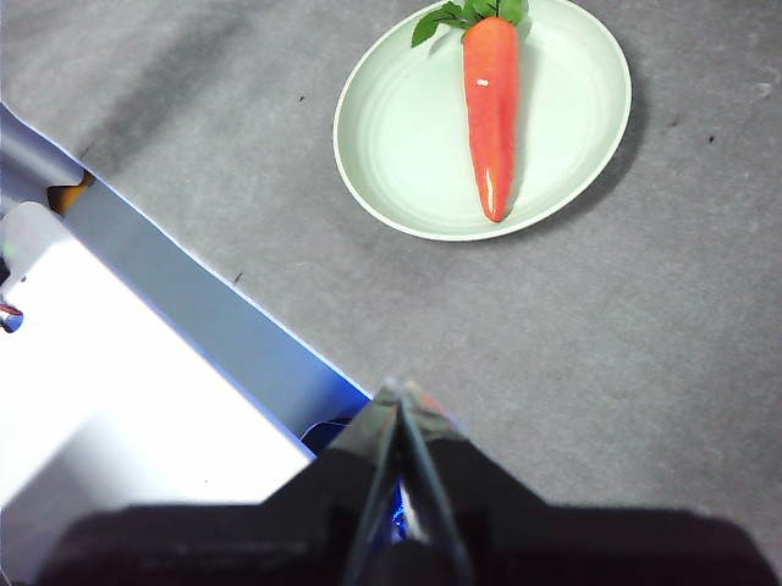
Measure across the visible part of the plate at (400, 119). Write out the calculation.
Actual size: about 19.6 cm
Opposite edges: (334, 124), (629, 116)
Size in pixels = sqrt((629 - 334)^2 + (124 - 116)^2) = 295 px
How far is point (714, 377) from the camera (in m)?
0.295
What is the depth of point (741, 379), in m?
0.291
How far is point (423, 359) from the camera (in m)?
0.344
